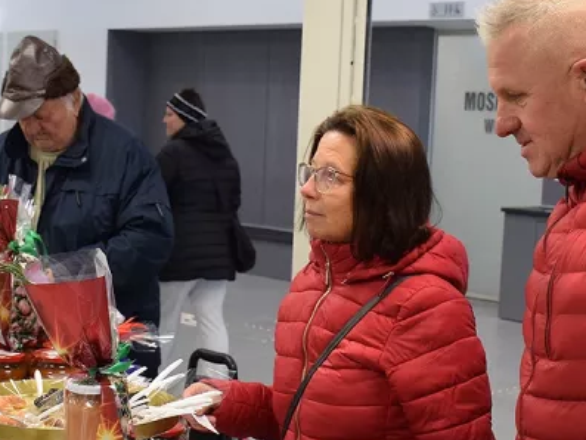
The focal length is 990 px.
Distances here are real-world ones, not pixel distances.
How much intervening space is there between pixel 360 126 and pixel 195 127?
3655mm

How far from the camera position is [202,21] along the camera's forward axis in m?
10.9

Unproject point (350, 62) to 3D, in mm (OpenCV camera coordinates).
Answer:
(224, -617, 3954)

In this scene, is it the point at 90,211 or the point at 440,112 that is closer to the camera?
the point at 90,211

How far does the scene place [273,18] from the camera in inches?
408

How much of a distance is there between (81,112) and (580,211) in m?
2.29

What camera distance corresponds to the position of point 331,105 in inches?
157

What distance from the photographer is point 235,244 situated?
5610 millimetres

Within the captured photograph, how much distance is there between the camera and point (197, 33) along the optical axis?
11419 mm

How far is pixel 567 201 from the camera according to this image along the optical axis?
5.40 feet

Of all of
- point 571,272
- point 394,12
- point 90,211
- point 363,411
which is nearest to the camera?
point 571,272

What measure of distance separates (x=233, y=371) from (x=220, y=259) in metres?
2.69

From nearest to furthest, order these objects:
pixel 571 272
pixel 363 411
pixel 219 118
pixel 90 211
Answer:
pixel 571 272, pixel 363 411, pixel 90 211, pixel 219 118

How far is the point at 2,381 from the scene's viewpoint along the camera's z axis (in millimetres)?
2018

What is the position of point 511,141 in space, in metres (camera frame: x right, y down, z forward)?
(2.04, -0.74, 9.48)

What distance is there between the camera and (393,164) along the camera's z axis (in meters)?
2.01

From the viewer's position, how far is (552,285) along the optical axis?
1.53m

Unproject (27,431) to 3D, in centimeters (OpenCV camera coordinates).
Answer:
(-41, 33, 152)

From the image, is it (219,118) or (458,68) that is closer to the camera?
(458,68)

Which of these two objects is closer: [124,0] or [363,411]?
[363,411]

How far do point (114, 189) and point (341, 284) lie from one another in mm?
1585

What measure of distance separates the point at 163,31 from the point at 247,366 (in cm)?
608

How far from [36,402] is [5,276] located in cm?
62
